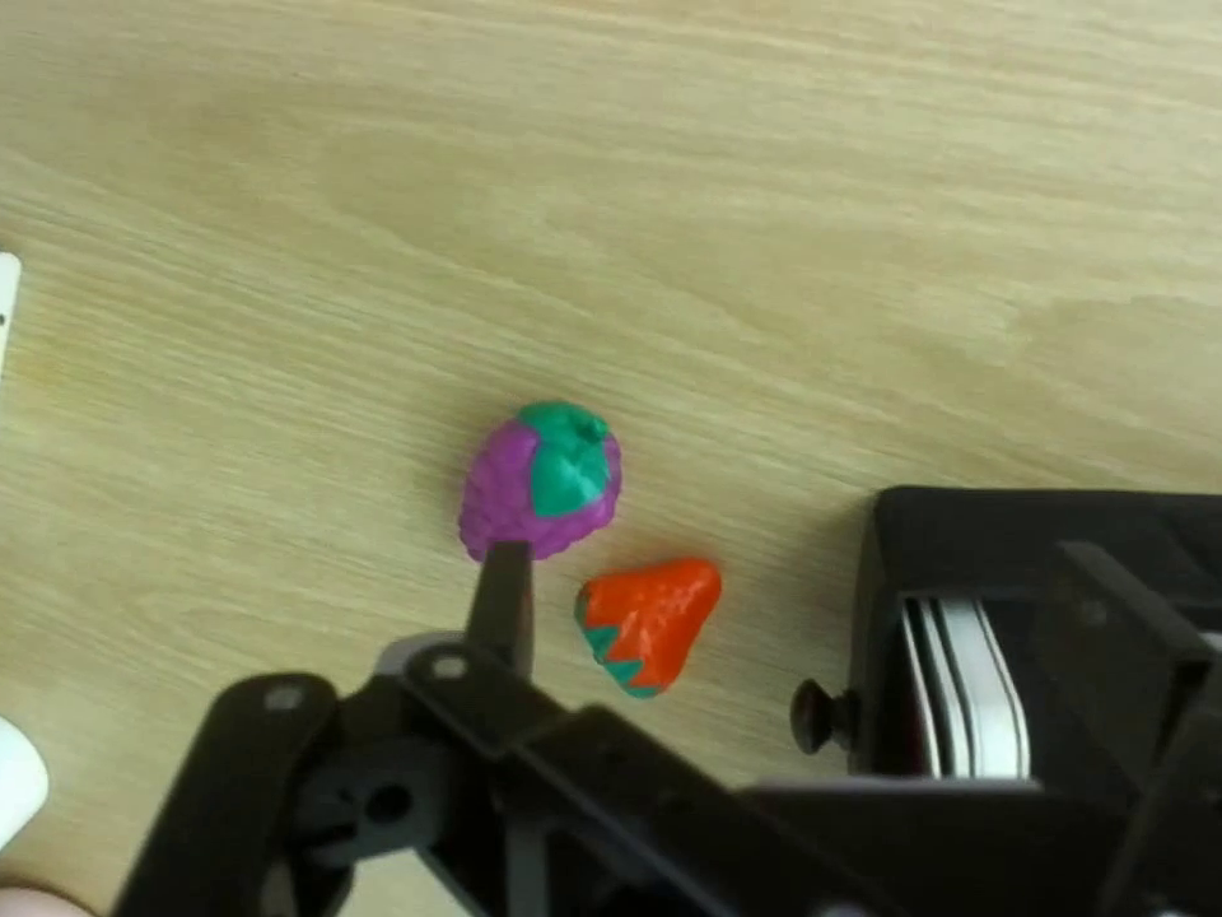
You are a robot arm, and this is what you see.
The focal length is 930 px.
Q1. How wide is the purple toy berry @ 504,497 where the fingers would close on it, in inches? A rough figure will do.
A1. That'd be about 2 in.

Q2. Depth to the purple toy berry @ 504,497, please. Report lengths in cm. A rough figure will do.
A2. I'd say 29 cm.

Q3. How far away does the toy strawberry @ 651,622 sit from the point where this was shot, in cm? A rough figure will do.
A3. The toy strawberry @ 651,622 sits about 31 cm away.

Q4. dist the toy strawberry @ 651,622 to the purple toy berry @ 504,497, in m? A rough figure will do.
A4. It's about 0.06 m.

